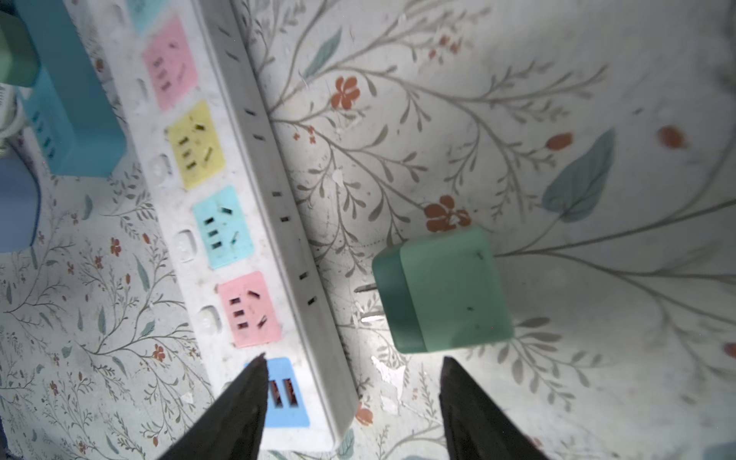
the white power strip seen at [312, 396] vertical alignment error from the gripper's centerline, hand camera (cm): down by 3.8
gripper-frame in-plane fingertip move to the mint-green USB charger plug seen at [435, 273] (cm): right by 3.2, up by 2.7
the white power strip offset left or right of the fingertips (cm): left by 1.9
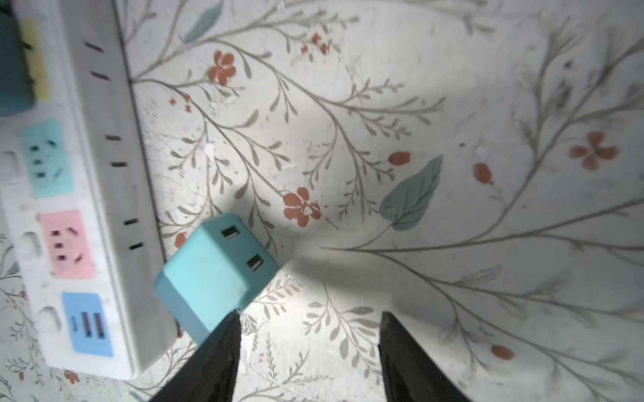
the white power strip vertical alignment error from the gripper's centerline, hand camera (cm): up by 3.5
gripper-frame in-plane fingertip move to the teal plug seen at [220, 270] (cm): left by 3.8, up by 1.6
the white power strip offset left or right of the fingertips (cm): left by 11.3
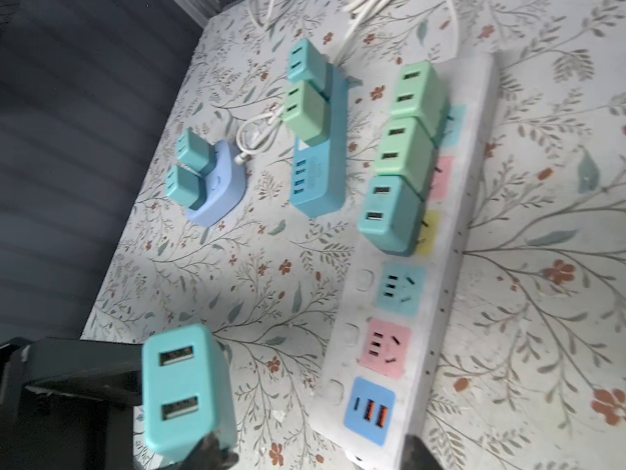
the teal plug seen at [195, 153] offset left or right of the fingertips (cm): left by 14.4
